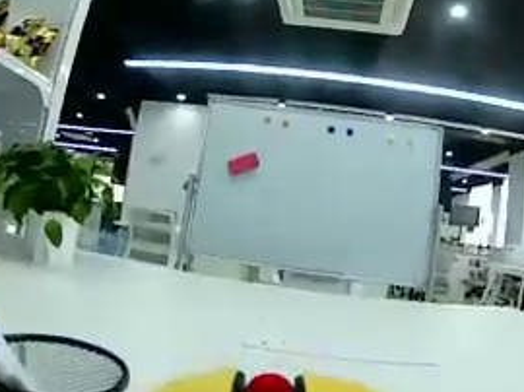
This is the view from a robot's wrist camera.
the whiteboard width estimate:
582 millimeters
